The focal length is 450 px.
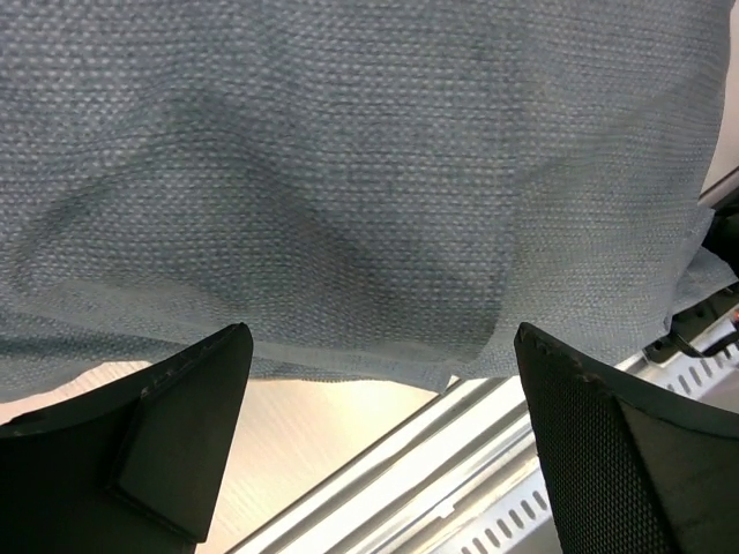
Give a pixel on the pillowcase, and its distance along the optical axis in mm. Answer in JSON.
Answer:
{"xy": [370, 174], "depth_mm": 131}

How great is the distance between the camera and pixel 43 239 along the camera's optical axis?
0.134 meters

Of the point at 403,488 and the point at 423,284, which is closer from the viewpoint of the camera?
the point at 423,284

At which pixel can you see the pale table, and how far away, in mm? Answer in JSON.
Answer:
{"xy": [312, 426], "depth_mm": 301}

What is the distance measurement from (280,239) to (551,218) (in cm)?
9.6

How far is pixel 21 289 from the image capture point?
14.6 centimetres

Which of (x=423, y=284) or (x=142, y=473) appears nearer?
(x=142, y=473)

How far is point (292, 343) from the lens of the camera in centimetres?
17.6

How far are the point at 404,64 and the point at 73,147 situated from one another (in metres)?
0.093

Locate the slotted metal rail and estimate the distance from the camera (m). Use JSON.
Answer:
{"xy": [462, 462], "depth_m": 0.320}

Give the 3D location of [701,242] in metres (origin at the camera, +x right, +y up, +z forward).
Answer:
(0.220, 0.018, 0.301)

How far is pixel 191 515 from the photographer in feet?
0.349

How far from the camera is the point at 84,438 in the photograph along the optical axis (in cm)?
7.0

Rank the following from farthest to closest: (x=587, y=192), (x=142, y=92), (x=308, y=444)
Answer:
(x=308, y=444) > (x=587, y=192) > (x=142, y=92)

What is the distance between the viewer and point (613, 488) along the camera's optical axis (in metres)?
0.086

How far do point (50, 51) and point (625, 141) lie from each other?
7.14 inches

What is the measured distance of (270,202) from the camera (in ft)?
0.441

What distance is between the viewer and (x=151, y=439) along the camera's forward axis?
89 mm

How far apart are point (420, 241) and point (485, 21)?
0.064 m

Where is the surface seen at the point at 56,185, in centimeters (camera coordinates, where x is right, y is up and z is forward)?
(-8.6, 2.3, 12.3)
